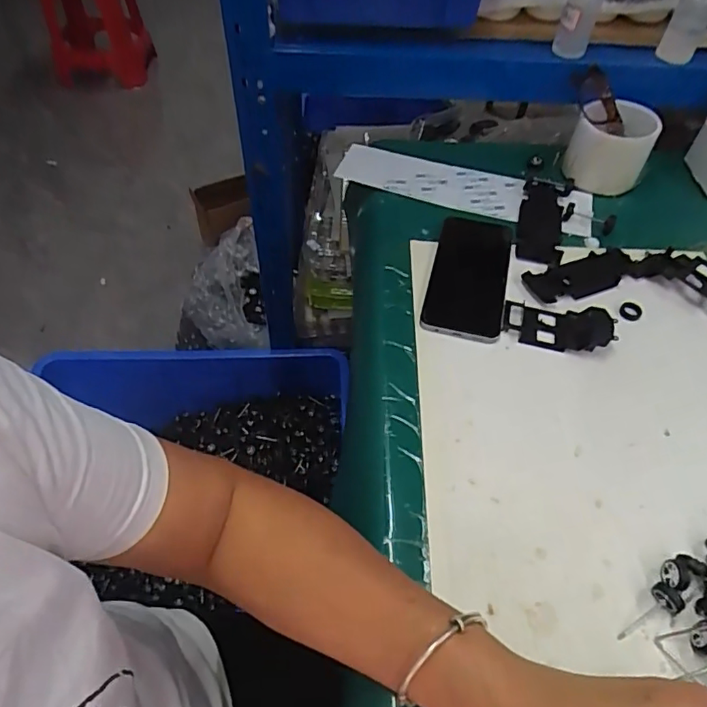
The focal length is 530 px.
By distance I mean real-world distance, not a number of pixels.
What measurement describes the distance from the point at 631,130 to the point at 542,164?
100 mm

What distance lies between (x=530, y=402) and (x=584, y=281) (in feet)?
0.529

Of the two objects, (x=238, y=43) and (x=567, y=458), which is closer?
(x=567, y=458)

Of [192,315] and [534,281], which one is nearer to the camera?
[534,281]

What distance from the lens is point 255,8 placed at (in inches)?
21.35

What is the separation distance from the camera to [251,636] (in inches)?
19.80

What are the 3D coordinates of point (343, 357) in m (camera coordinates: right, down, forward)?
(-0.019, 0.009, 1.049)

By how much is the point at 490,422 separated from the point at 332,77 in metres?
0.485

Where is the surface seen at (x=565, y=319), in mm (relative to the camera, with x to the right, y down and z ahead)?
(200, -32, 505)

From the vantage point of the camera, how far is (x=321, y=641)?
0.316m

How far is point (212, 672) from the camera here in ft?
1.506

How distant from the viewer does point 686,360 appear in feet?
1.597

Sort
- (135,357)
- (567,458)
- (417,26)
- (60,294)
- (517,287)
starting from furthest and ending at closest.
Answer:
(60,294)
(135,357)
(417,26)
(517,287)
(567,458)

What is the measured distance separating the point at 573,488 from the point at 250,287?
995mm

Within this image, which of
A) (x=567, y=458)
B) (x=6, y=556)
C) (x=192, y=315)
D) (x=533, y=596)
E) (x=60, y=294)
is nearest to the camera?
(x=6, y=556)

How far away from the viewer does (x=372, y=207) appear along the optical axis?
1.994 ft

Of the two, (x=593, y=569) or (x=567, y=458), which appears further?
(x=567, y=458)

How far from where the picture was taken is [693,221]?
1.998 feet

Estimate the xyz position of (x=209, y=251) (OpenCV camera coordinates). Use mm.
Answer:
(-350, -248, 1300)

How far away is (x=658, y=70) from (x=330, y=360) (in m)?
0.659

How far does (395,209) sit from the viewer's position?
612 millimetres

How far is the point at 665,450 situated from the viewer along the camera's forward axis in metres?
0.428

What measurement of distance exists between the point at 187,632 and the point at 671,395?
18.54 inches
